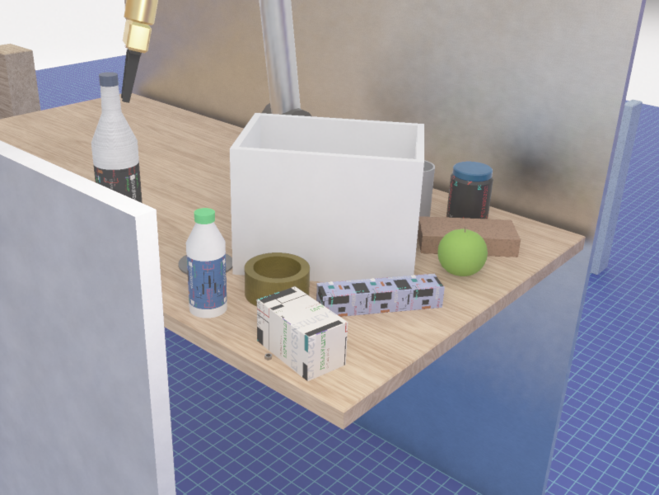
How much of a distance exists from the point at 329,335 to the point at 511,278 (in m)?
0.43

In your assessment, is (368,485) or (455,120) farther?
(368,485)

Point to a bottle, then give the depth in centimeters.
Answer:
[206, 266], 113.1 centimeters

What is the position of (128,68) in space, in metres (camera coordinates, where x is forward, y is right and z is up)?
(1.350, -0.350, 0.312)

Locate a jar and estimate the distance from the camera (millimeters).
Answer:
(469,190), 1449 millimeters

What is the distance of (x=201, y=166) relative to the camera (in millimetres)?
1755

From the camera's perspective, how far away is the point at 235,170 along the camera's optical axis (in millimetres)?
1215

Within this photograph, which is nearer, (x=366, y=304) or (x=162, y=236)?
(x=366, y=304)

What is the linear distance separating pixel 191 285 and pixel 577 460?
1315 millimetres

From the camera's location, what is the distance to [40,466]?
911 mm

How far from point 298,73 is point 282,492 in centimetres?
101.5

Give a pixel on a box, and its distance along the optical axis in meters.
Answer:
[490, 230], 1.404 meters

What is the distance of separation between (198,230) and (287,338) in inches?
8.31

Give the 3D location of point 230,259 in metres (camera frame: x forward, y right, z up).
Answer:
(1.336, -0.171, -0.021)

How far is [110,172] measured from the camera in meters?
1.30

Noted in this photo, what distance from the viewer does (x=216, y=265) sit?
3.727 ft

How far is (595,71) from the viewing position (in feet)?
4.55

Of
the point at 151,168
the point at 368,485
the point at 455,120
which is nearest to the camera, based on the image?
the point at 455,120

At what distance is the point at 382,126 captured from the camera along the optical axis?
1.35 m

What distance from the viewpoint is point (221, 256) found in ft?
3.73
